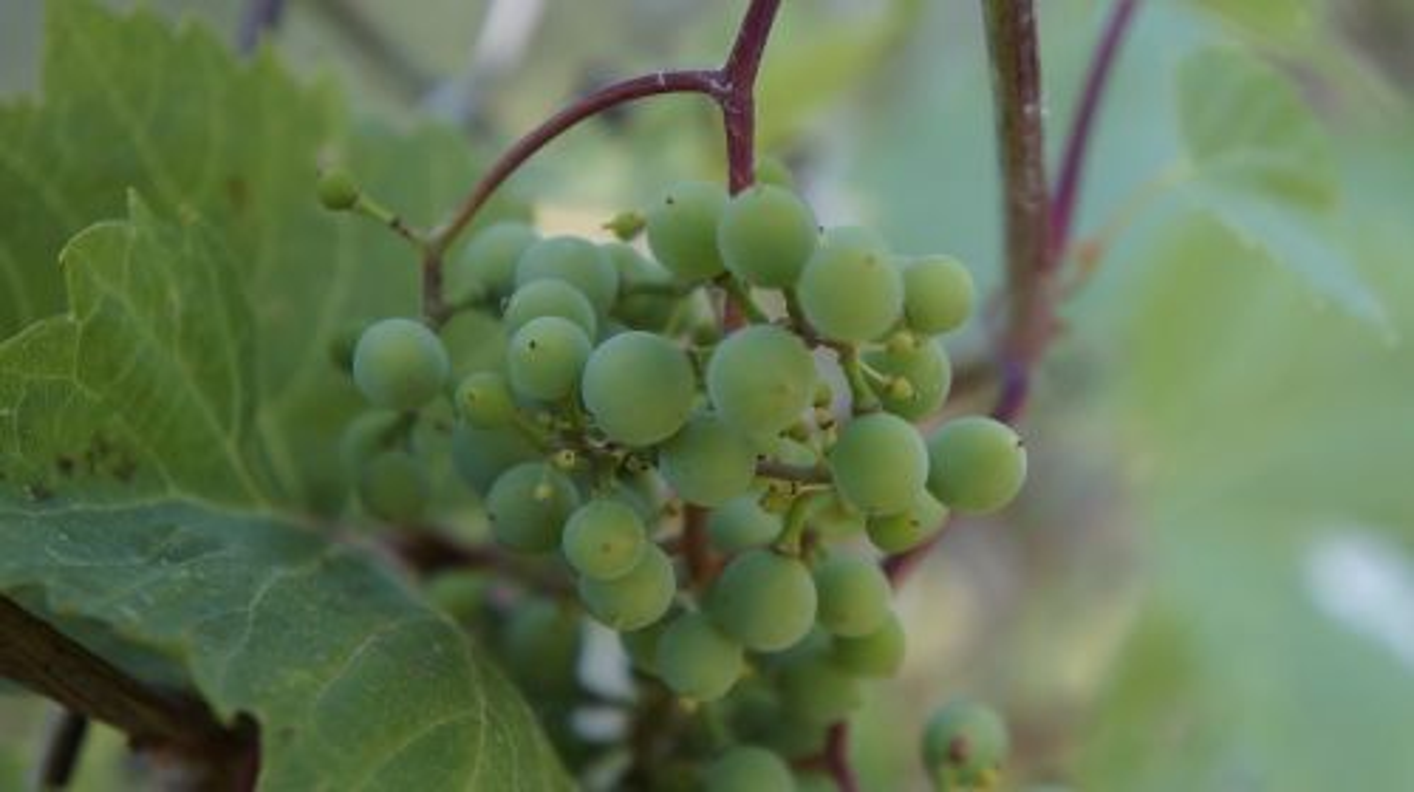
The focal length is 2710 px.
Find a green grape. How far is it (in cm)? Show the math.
Position in the image: (640, 388)
Opposite edges: (617, 335), (660, 439)
Size in pixels = sqrt((660 - 617)^2 + (439 - 335)^2) = 113 px
True size ≈ 1.1 cm
Depth = focal length * true size / size in pixels = 2710 * 1.1 / 113 = 26.4 cm
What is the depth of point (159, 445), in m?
0.301
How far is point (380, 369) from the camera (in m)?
0.288
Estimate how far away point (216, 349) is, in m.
0.312
